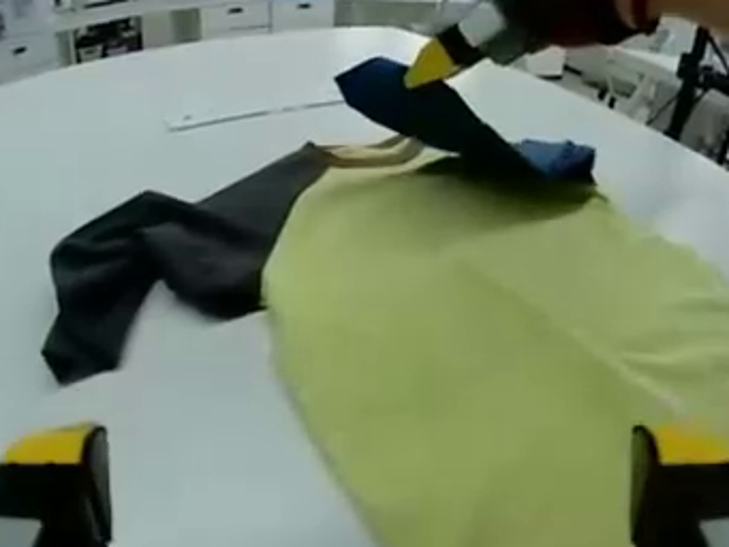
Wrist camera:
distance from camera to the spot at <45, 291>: 26.0 centimeters
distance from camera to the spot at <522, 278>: 30.4 centimeters
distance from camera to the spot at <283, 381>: 22.8 centimeters
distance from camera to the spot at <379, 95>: 33.1 centimeters
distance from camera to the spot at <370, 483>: 18.5 centimeters
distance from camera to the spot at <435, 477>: 18.8 centimeters
